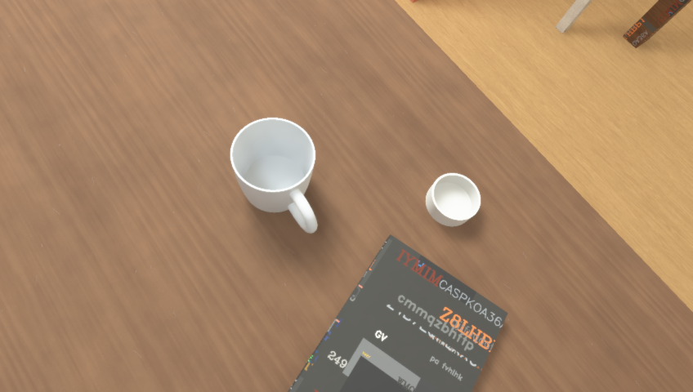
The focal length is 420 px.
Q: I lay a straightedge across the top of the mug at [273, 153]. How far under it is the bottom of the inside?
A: About 6 cm
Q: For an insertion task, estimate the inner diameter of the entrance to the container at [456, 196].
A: About 5 cm
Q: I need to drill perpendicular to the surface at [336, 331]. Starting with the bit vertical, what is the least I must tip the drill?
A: About 1°
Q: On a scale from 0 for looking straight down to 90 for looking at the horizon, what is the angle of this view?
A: About 24°
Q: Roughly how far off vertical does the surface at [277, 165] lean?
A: About 90°
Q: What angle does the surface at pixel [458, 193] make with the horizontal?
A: About 0°
